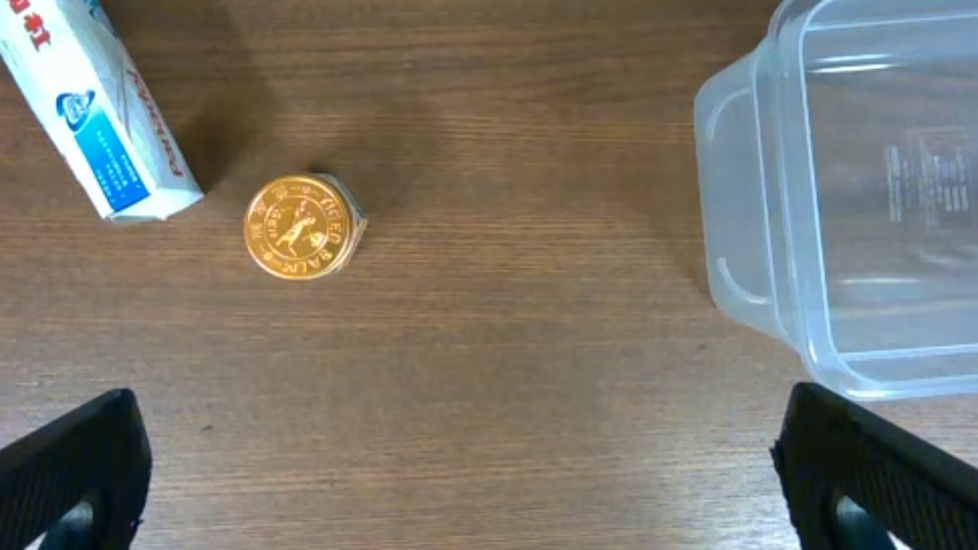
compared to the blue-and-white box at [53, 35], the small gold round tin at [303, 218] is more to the right in this shot.
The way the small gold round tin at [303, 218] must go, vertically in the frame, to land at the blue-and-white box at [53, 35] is up.
